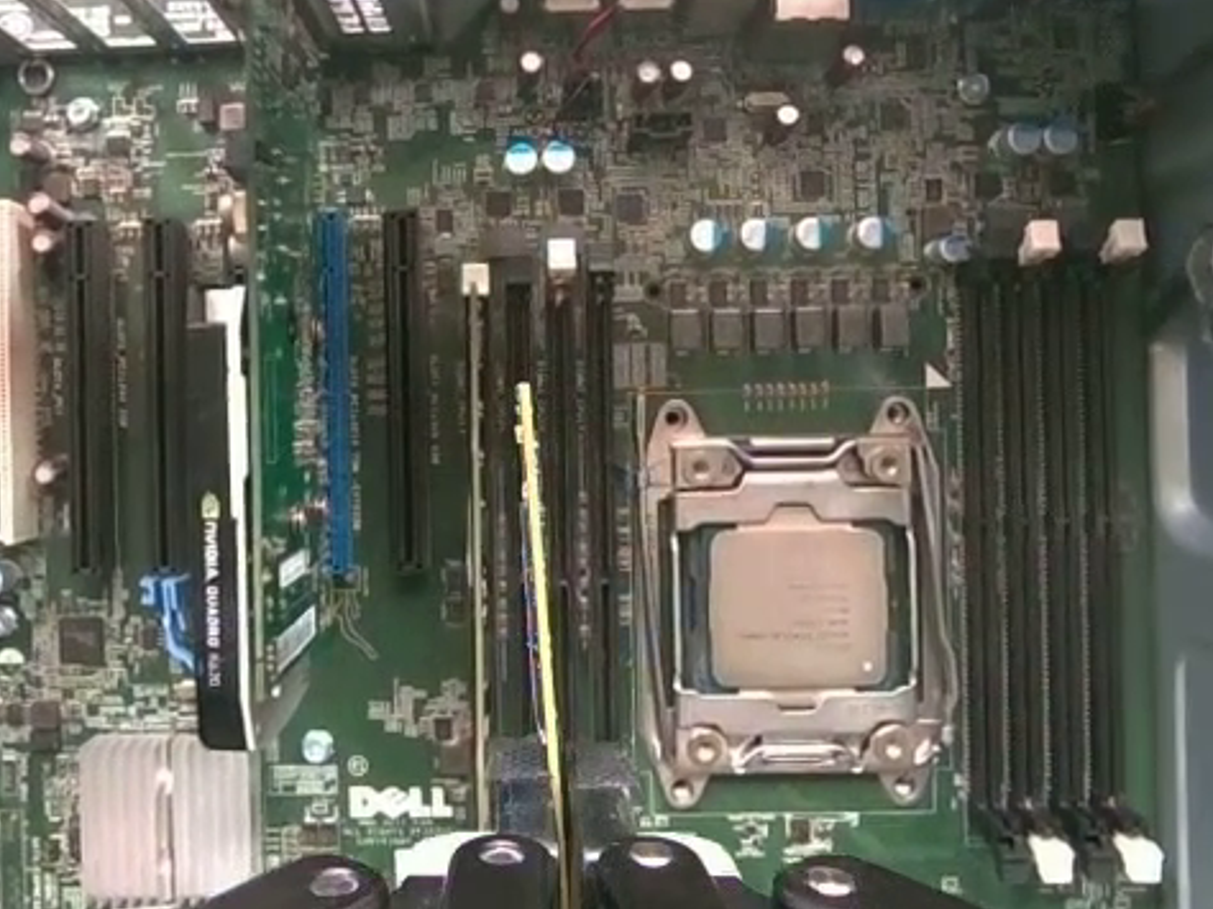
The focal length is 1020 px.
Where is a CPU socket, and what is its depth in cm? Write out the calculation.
Position in the image: (794, 623)
Edges: (793, 440), (797, 775)
Apparent span = √((797 − 793)² + (775 − 440)²) = 335 px
Real span ≈ 8.4 cm
Depth = focal length × real span ÷ apparent span = 1020 × 8.4 ÷ 335 = 25.6 cm
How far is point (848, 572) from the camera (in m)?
0.25
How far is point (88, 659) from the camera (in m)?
0.26
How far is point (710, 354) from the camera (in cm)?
25.7
